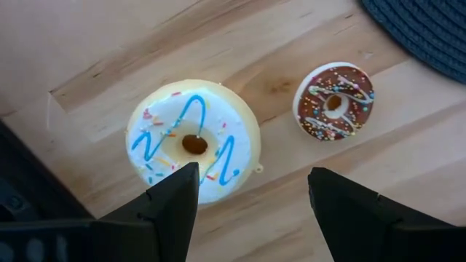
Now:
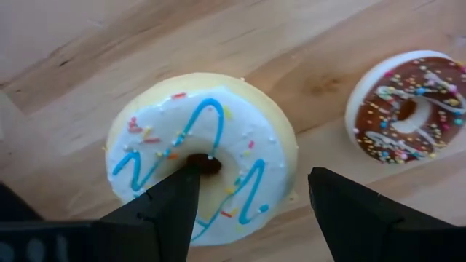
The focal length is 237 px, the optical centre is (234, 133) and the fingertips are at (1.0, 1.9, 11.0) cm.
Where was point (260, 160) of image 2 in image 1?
[230, 136]
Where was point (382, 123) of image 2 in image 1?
[314, 111]
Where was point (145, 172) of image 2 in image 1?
[153, 146]
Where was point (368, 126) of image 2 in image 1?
[306, 114]
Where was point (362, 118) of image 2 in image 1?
[301, 108]
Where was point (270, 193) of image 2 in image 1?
[239, 161]
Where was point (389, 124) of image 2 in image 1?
[320, 112]
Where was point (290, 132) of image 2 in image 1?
[252, 117]
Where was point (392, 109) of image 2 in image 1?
[320, 101]
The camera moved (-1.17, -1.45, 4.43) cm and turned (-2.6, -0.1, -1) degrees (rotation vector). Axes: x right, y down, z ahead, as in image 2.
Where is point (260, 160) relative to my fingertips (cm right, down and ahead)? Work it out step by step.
Same point in image 1: (230, 136)
Lens distortion: small
Without the rotation = (230, 136) rotated by (2.6, 0.1, 1) degrees = (230, 125)
Disparity in y = 125 - 160 = -35 px
Pixels from centre = 125 - 133 = -8 px
Depth = (focal length · move down - pixels from centre · move ahead) / disparity = (237 · (-1.45) - (-8) · 4.43) / (-35) = (-343.65 - (-35.44)) / (-35) = -308.21 / (-35) = 8.8 cm
Right of the camera = (x - centre x) · depth / focal length = (260 - 234) · 8.8 / 237 = 1.0 cm
Down from the camera = (y - centre y) · depth / focal length = (160 - 133) · 8.8 / 237 = 1.0 cm
Offset = (right, down, depth) - fingertips = (1.0, 1.0, 8.8) - (1.0, 1.9, 11.0) = (0.0, -0.9, -2.2) cm
Between the fingers? maybe
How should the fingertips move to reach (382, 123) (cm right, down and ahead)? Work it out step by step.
Same point in image 1: (314, 111)
Lens distortion: small
Without the rotation = (314, 111) rotated by (2.6, 0.1, 1) degrees = (315, 101)
Disparity in x = 315 - 382 = -67 px
Pixels from centre = 315 - 234 = 81 px
Depth = (focal length · move right - pixels from centre · move ahead) / disparity = (237 · (-1.17) - 81 · 4.43) / (-67) = (-277.29 - 358.83) / (-67) = -636.12 / (-67) = 9.5 cm
Right of the camera = (x - centre x) · depth / focal length = (382 - 234) · 9.5 / 237 = 5.9 cm
Down from the camera = (y - centre y) · depth / focal length = (123 - 133) · 9.5 / 237 = -0.4 cm
Offset = (right, down, depth) - fingertips = (5.9, -0.4, 9.5) - (1.0, 1.9, 11.0) = (4.9, -2.3, -1.5) cm
Between the fingers? no
